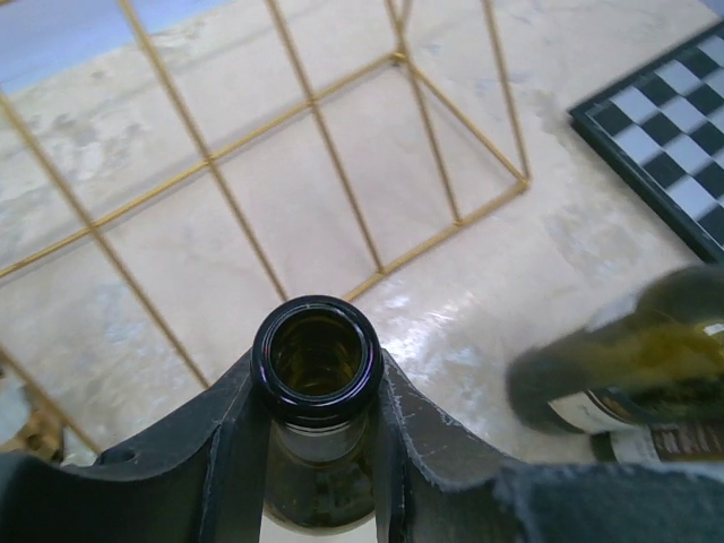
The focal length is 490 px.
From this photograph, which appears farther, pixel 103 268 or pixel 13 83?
pixel 13 83

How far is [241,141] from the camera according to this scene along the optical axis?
1.534 feet

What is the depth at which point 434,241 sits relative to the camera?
44.6 cm

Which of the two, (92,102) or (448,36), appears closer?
(92,102)

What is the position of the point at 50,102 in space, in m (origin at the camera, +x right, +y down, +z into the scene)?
(-0.309, -0.168, 0.469)

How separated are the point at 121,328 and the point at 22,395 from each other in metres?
0.117

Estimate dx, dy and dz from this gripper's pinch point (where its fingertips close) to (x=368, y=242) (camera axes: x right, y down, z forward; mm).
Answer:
(17, -50, 261)

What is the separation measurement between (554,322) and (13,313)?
460 millimetres

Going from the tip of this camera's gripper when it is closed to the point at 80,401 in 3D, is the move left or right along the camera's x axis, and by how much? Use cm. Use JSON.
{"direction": "left", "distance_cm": 20.7}

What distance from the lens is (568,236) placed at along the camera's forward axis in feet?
1.528

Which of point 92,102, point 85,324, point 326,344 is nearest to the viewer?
point 326,344

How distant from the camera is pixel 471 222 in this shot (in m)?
0.461

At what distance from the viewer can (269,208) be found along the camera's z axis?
44.8cm

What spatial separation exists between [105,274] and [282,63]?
0.281 meters

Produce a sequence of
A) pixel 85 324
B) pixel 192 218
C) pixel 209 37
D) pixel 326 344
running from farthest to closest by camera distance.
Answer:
pixel 209 37, pixel 192 218, pixel 85 324, pixel 326 344

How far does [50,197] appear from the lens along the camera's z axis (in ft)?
1.414

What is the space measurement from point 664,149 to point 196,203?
460 millimetres

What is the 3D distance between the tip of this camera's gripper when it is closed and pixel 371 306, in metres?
0.274

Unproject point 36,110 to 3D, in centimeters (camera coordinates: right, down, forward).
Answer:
(-32.0, -15.9, 46.5)

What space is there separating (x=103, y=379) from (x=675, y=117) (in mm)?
597

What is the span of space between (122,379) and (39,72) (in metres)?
0.337

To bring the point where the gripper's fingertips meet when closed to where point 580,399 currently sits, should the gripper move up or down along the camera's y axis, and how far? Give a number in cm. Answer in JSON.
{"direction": "down", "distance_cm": 5.3}

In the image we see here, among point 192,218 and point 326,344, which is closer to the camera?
point 326,344

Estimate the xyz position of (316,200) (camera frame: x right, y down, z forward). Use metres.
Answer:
(-0.043, -0.066, 0.455)

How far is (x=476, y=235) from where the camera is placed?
457 mm

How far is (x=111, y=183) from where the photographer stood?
1.449 ft

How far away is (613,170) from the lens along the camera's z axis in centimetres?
50.0
